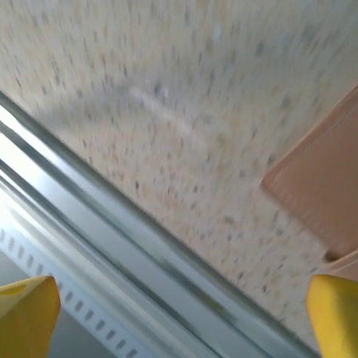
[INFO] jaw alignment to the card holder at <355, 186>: Right: 70 mm and up: 19 mm
